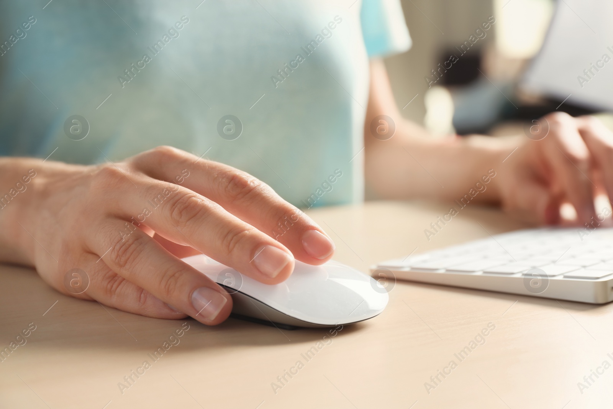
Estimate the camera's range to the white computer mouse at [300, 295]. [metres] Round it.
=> 0.32 metres.
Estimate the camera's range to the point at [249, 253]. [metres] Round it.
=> 0.32 metres.
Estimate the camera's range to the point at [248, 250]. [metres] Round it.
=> 0.32 metres.
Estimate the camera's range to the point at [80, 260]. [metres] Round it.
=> 0.37 metres.
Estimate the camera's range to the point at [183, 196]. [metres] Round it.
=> 0.35 metres.
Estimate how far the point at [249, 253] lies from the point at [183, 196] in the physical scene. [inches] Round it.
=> 2 inches.
